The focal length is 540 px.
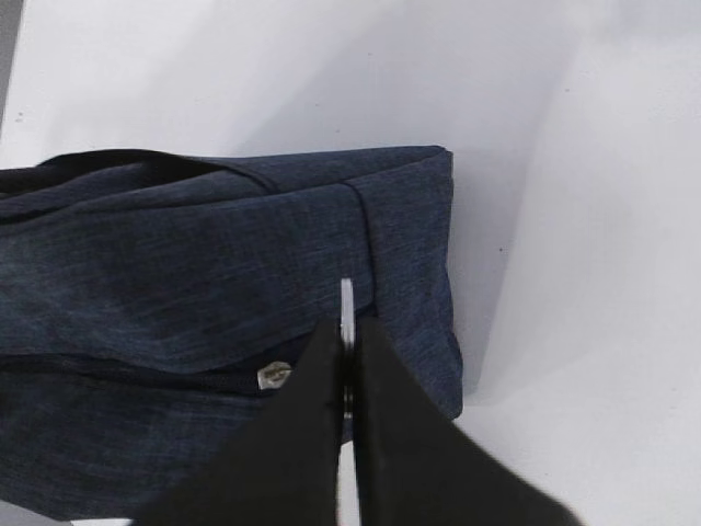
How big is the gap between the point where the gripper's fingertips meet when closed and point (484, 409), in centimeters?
14.7

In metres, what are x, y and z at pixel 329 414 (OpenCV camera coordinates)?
(-0.004, 0.026, 0.080)

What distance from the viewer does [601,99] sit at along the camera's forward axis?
219 millimetres

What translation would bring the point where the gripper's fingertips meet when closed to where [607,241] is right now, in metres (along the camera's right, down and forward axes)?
(0.103, -0.026, 0.096)

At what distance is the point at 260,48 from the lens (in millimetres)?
340

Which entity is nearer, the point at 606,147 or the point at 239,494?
the point at 239,494

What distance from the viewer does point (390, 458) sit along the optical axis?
0.225 ft

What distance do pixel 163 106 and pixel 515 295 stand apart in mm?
292

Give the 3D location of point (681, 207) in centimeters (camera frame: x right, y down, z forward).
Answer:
(12.4, -1.3, 20.4)

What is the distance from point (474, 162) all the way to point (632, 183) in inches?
2.62

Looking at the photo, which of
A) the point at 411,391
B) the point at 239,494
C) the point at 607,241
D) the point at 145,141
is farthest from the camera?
the point at 145,141

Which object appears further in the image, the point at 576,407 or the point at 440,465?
the point at 576,407

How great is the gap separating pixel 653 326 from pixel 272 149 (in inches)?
8.82

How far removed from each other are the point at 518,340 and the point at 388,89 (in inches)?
5.54

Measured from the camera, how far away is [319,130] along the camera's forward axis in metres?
0.308

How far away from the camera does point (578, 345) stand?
222mm

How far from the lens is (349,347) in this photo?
102 mm

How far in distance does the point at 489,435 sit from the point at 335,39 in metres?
0.220

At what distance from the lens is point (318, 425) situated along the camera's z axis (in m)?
0.077

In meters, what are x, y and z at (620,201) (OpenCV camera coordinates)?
(0.106, -0.017, 0.215)

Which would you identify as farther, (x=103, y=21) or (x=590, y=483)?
(x=103, y=21)

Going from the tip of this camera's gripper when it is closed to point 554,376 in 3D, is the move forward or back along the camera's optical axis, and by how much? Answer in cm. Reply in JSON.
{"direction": "forward", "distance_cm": 10.6}

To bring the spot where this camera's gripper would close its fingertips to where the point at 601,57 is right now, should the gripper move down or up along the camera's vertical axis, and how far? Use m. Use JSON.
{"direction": "up", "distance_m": 0.101}

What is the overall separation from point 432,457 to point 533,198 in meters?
0.185

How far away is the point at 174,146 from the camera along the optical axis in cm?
38.9

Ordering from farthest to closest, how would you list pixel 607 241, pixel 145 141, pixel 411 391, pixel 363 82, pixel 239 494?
pixel 145 141 > pixel 363 82 > pixel 607 241 > pixel 411 391 > pixel 239 494

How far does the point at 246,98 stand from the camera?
0.345 meters
